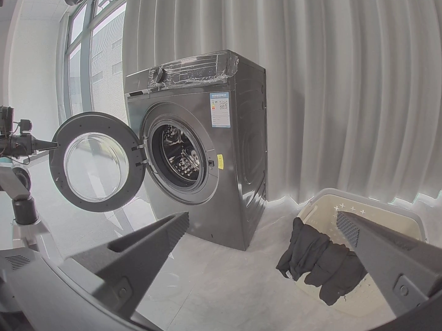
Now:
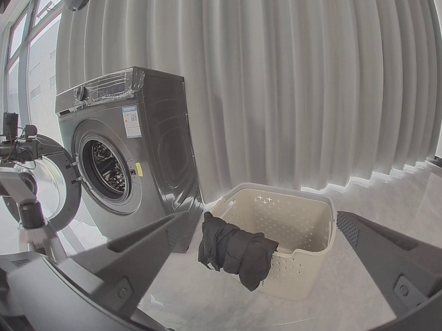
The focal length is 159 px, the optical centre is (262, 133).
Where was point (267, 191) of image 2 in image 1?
[351, 200]
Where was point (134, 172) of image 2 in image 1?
[212, 163]
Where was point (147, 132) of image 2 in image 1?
[235, 122]
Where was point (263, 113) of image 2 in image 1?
[345, 114]
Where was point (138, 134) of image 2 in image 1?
[227, 124]
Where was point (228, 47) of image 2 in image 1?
[313, 40]
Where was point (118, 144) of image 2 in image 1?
[199, 132]
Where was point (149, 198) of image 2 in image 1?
[224, 190]
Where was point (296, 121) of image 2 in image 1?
[379, 126]
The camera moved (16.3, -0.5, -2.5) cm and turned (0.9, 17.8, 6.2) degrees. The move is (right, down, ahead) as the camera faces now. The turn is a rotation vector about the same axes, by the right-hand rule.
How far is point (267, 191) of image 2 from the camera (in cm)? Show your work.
Same point in image 1: (351, 200)
Lens distortion: too large to triangulate
Depth by eye ≈ 61.0 cm
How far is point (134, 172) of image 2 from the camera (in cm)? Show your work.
Same point in image 1: (212, 163)
Lens distortion: too large to triangulate
Depth by eye ≈ 49.4 cm
